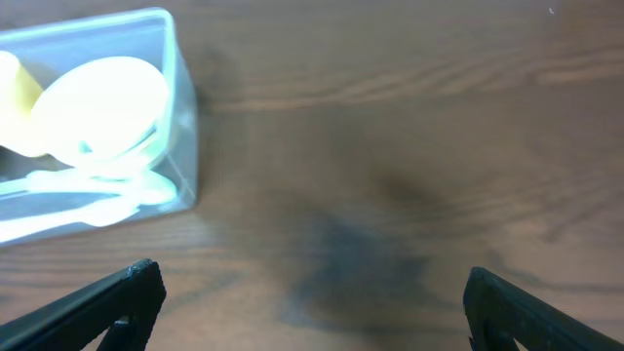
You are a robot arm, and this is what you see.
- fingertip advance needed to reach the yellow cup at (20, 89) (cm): 21.9
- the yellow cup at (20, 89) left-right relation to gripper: left
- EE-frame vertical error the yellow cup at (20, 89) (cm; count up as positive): 2.3
